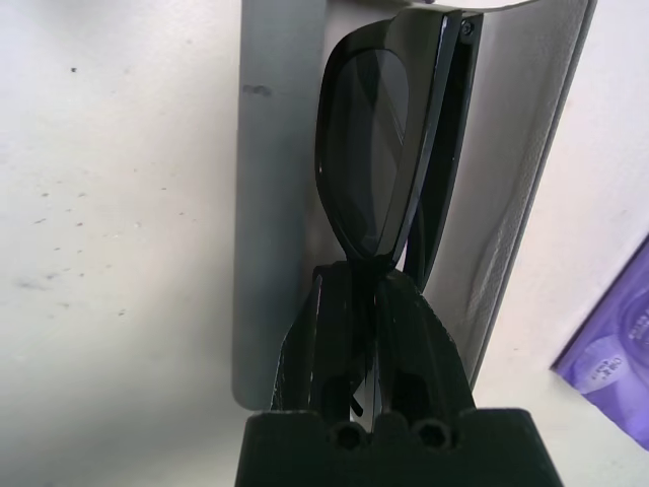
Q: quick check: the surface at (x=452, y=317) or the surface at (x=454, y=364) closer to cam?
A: the surface at (x=454, y=364)
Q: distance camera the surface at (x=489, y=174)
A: 0.134 m
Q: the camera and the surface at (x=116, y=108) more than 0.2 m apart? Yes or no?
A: no
